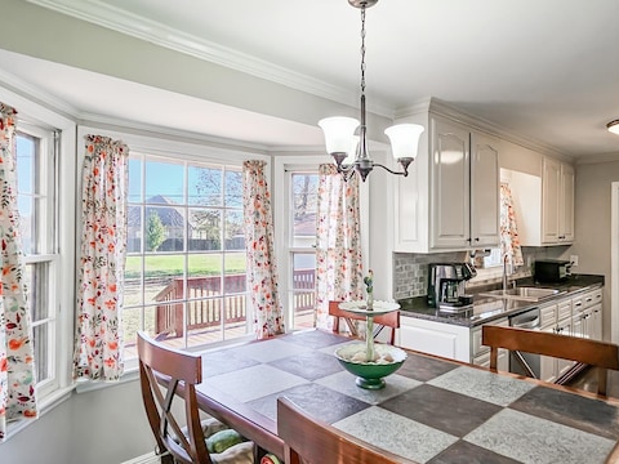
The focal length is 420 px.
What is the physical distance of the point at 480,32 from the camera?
190 cm

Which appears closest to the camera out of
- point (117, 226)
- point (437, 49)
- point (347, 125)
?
point (347, 125)

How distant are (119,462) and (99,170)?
1723mm

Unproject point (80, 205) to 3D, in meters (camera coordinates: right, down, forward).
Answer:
(-1.29, -0.15, 2.44)

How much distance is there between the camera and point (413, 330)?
295 cm

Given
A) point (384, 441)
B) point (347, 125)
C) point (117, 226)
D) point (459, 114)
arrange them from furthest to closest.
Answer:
point (459, 114) → point (117, 226) → point (347, 125) → point (384, 441)

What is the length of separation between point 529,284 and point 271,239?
3098mm

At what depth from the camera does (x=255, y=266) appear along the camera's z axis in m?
3.09

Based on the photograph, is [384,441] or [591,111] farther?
[591,111]

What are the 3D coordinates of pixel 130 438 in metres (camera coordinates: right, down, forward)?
(-1.09, 1.26, 2.61)

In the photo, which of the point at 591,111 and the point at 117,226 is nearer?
the point at 117,226

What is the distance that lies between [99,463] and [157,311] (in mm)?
909

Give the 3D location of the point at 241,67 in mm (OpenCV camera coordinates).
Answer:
(-351, -859, 2216)

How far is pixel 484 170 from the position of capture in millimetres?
3394

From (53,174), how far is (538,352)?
257cm

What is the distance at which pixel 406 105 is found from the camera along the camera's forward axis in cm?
294

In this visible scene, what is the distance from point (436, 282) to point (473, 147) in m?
1.11

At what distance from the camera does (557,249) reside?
5171mm

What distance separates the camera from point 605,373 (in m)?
1.54

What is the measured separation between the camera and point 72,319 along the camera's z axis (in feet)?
7.91

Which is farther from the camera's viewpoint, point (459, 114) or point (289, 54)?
point (459, 114)

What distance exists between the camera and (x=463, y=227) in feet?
10.5

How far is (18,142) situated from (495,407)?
2453 mm
